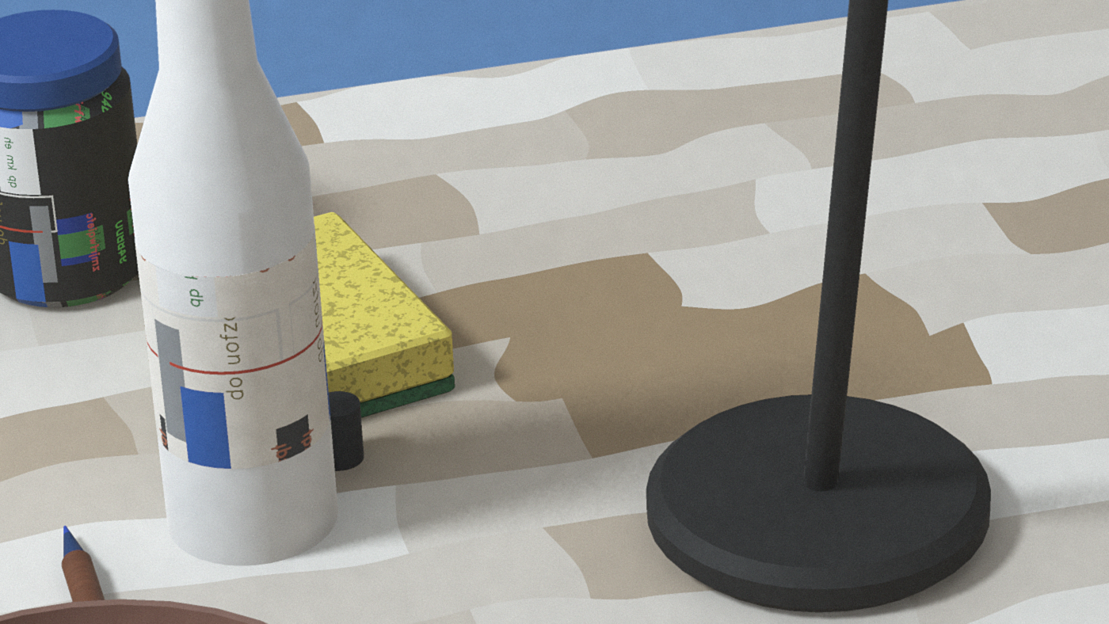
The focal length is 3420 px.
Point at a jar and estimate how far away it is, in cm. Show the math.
Position in the image: (64, 160)
Opposite edges: (69, 10), (69, 306)
Span in pixels = 306 - 10 = 296 px
Actual span ≈ 11.5 cm
Distance = focal length · actual span / span in pixels = 3420 · 11.5 / 296 = 132.9 cm
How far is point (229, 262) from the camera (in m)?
1.117
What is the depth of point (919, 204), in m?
1.382
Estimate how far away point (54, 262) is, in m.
1.319
